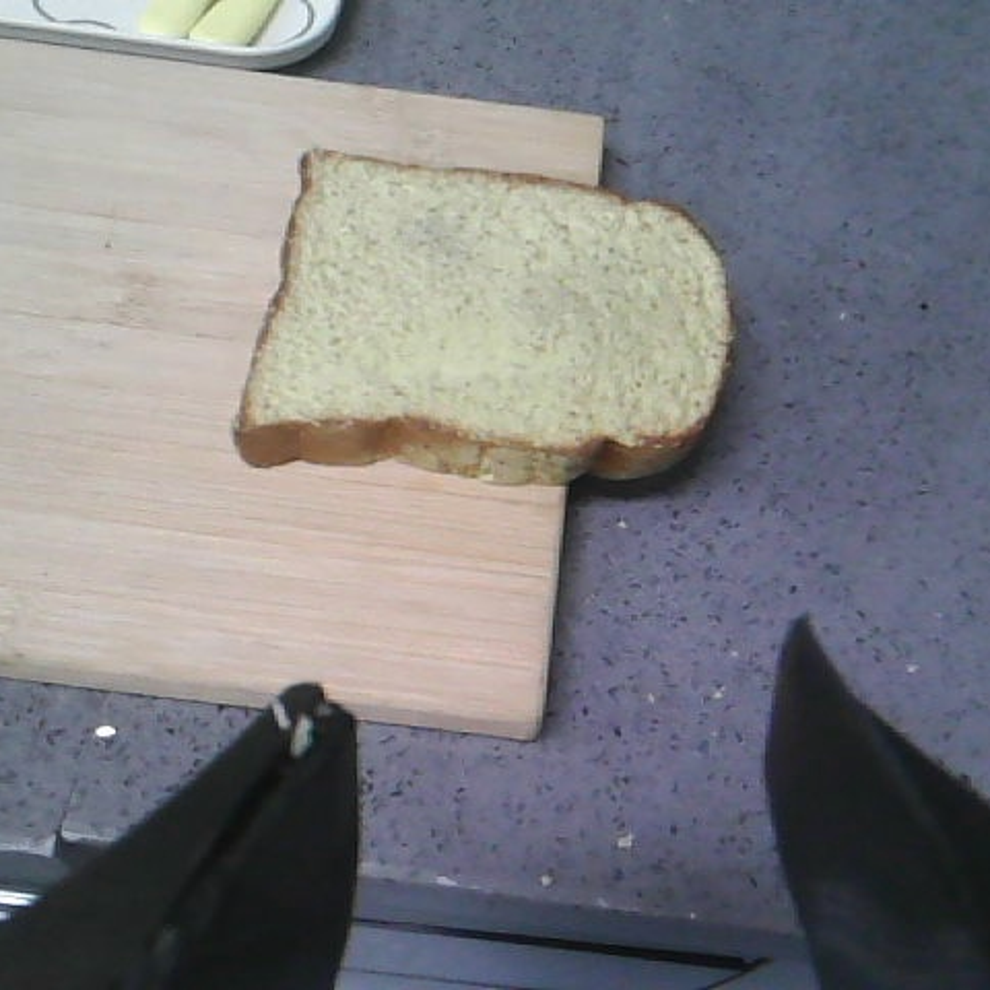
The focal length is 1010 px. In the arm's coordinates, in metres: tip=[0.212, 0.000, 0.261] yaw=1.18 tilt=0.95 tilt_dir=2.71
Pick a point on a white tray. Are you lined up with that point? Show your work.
White tray: at (91, 31)
Where the gripper would land if lowered vertically: (527, 959)
Offset right in the image ≈ -0.166 m
Offset up in the image ≈ 0.321 m
Image right, in the arm's axes = (cos(yaw), sin(yaw)) = (cos(1.18), sin(1.18)) = (0.381, 0.925)
Image up, in the arm's axes = (-sin(yaw), cos(yaw)) = (-0.925, 0.381)
Move = offset right × image right + offset up × image up = -0.166 × (0.381, 0.925) + 0.321 × (-0.925, 0.381) = (-0.360, -0.031) m
Goal = tip + move = (0.212, 0.000) + (-0.360, -0.031) = (-0.148, -0.031) m
Length of the move = √((-0.360)² + (-0.031)²) = 0.361 m
Lined up (within 0.02 m)? 0.361 ≥ 0.02, so no
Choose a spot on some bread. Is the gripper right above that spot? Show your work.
Bread: at (481, 324)
Where the gripper would land if lowered vertically: (527, 959)
Offset right in the image ≈ -0.014 m
Offset up in the image ≈ 0.170 m
Image right, in the arm's axes = (cos(yaw), sin(yaw)) = (cos(1.18), sin(1.18)) = (0.381, 0.925)
Image up, in the arm's axes = (-sin(yaw), cos(yaw)) = (-0.925, 0.381)
Move = offset right × image right + offset up × image up = -0.014 × (0.381, 0.925) + 0.170 × (-0.925, 0.381) = (-0.163, 0.052) m
Goal = tip + move = (0.212, 0.000) + (-0.163, 0.052) = (0.049, 0.052) m
Length of the move = √((-0.163)² + 0.052²) = 0.171 m
Lined up (within 0.02 m)? 0.171 ≥ 0.02, so no
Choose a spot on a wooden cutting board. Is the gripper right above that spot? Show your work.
Wooden cutting board: at (85, 205)
Where the gripper would land if lowered vertically: (527, 959)
Offset right in the image ≈ -0.147 m
Offset up in the image ≈ 0.229 m
Image right, in the arm's axes = (cos(yaw), sin(yaw)) = (cos(1.18), sin(1.18)) = (0.381, 0.925)
Image up, in the arm's axes = (-sin(yaw), cos(yaw)) = (-0.925, 0.381)
Move = offset right × image right + offset up × image up = -0.147 × (0.381, 0.925) + 0.229 × (-0.925, 0.381) = (-0.268, -0.049) m
Goal = tip + move = (0.212, 0.000) + (-0.268, -0.049) = (-0.056, -0.049) m
Length of the move = √((-0.268)² + (-0.049)²) = 0.272 m
Lined up (within 0.02 m)? 0.272 ≥ 0.02, so no
